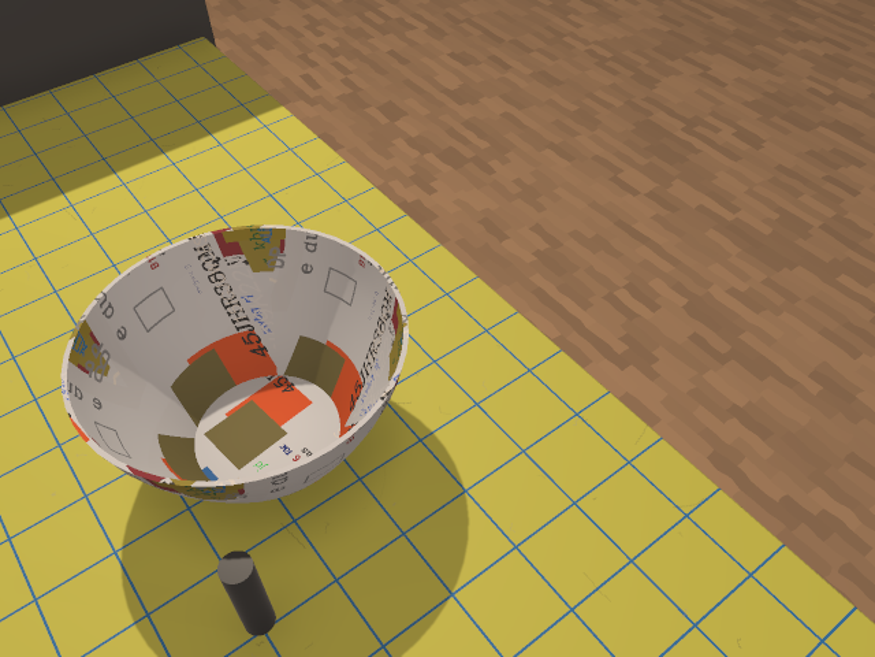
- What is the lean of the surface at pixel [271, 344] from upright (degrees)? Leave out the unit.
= 31
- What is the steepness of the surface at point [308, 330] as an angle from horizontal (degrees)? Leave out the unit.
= 60
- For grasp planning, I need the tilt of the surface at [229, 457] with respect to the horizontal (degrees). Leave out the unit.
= 0
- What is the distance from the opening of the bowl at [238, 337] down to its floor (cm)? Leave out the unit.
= 9.5
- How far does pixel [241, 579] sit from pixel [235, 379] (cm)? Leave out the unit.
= 18.7
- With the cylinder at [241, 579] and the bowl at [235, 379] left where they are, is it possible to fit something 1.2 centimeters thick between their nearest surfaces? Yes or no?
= Yes.
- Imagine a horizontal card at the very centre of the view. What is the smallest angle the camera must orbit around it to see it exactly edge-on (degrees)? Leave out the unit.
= 48
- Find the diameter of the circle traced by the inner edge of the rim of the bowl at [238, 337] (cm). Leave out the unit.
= 18.8
